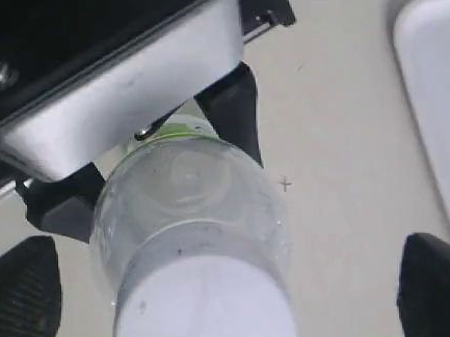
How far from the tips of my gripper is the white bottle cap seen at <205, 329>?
about 1.4cm

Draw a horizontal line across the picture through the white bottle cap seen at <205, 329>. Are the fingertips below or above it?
above

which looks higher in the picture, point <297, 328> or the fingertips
the fingertips

